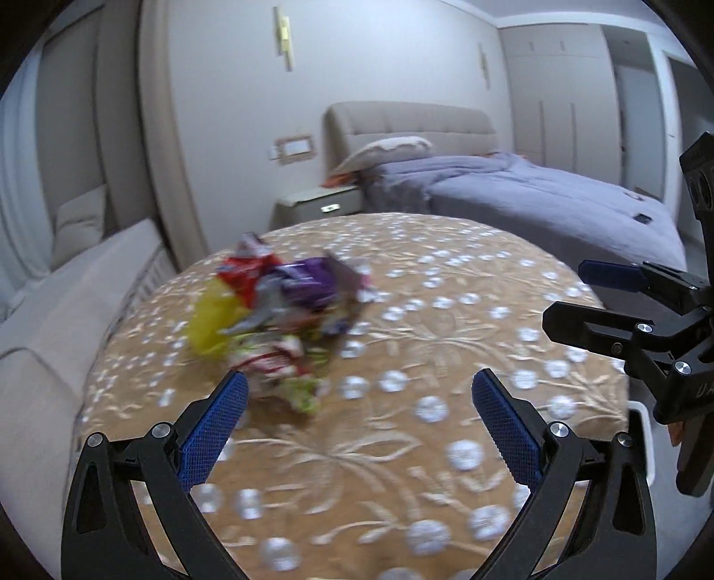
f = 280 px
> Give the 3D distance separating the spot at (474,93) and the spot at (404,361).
approx. 325.5 cm
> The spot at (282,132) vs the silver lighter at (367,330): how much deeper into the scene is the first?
I don't see the silver lighter anywhere in the frame.
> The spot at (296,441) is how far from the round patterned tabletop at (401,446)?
approx. 7.8 cm
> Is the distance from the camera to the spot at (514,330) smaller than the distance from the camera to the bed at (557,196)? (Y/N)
Y
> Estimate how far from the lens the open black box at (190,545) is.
I can't find the open black box in this picture.
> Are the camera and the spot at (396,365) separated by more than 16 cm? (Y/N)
Y
